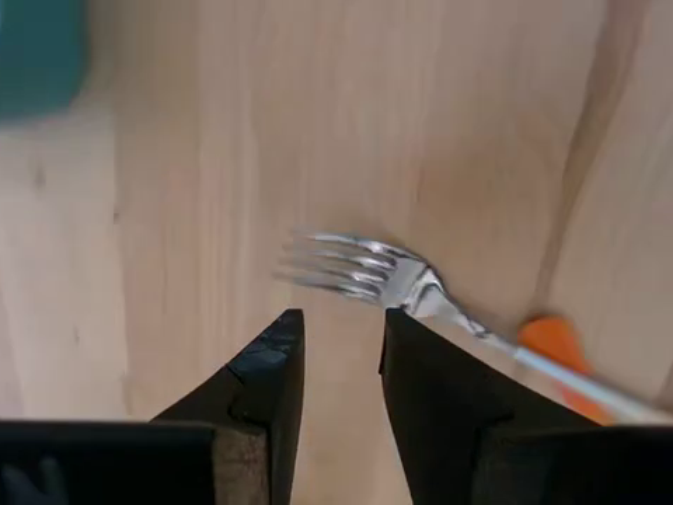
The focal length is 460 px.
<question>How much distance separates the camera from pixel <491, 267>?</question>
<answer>16.9 cm.</answer>
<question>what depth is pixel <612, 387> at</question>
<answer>16.9 cm.</answer>
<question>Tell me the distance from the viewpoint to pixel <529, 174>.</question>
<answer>15.7 cm.</answer>
